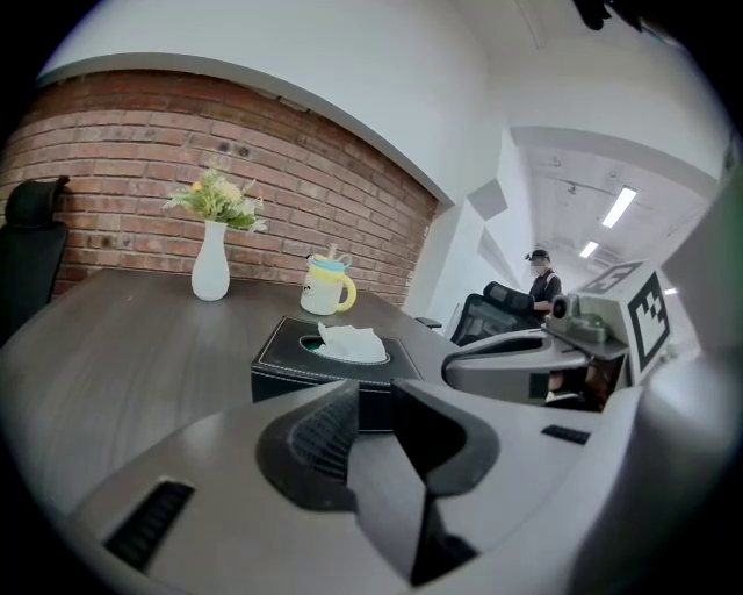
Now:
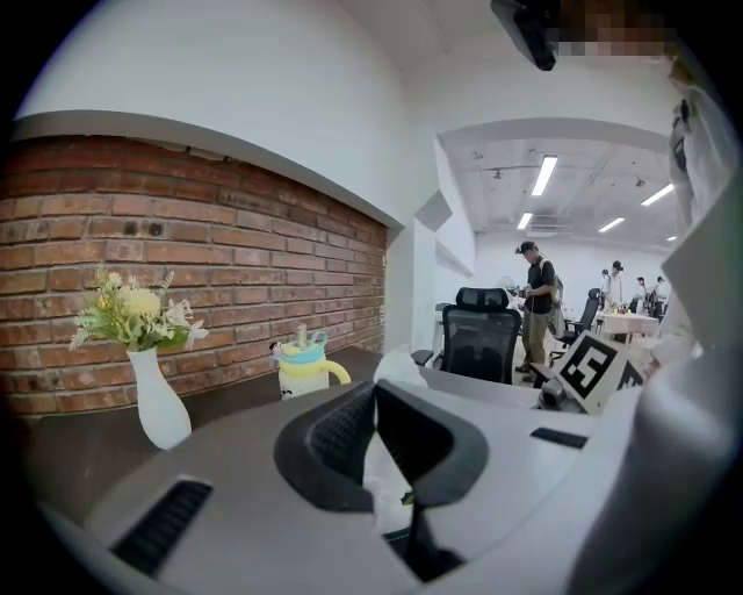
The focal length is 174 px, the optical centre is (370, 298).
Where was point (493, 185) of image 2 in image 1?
[566, 200]
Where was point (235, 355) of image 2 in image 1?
[277, 260]
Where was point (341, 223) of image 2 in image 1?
[394, 184]
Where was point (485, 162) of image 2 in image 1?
[563, 172]
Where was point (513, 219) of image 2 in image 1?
[579, 244]
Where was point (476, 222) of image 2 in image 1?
[540, 234]
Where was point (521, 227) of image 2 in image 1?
[584, 255]
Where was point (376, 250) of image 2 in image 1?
[421, 219]
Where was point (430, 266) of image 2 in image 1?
[469, 251]
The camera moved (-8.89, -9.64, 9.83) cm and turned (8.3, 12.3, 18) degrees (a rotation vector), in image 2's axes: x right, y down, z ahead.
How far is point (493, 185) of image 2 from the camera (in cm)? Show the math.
Match in image 1: (566, 200)
Lens distortion: too large to triangulate
Estimated depth ≈ 257.5 cm
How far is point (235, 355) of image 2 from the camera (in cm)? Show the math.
Match in image 1: (277, 260)
Lens distortion: too large to triangulate
Estimated depth ≈ 44.0 cm
